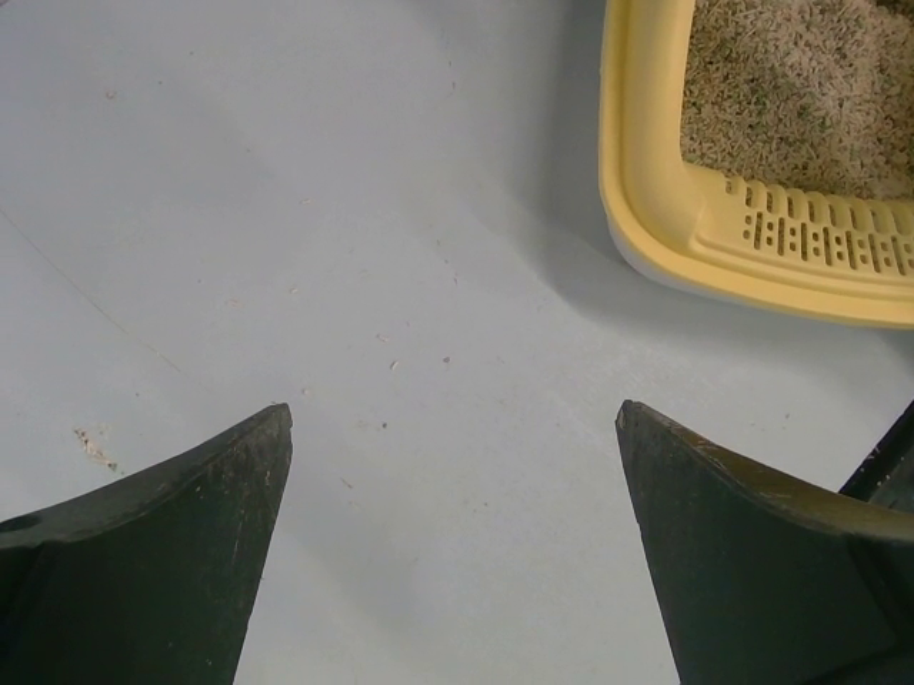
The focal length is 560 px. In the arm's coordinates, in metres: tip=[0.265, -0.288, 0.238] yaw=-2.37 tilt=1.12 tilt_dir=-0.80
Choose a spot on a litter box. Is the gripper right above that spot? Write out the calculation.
Litter box: pixel (791, 250)
Spot straight below the gripper: (459, 455)
Error right in the picture ~ 0.182 m
Error up in the picture ~ 0.104 m
Picture right, in the arm's axes = (cos(yaw), sin(yaw)) = (cos(-2.37), sin(-2.37)) = (-0.717, -0.697)
Picture up, in the arm's axes = (-sin(yaw), cos(yaw)) = (0.697, -0.717)
Move = error right * picture right + error up * picture up = 0.182 * (-0.717, -0.697) + 0.104 * (0.697, -0.717) = (-0.058, -0.201) m
New position = tip + move = (0.265, -0.288) + (-0.058, -0.201) = (0.207, -0.489) m
Length of the move = sqrt((-0.058)**2 + (-0.201)**2) = 0.209 m
Lined up (within 0.02 m)? 0.209 >= 0.02, so no
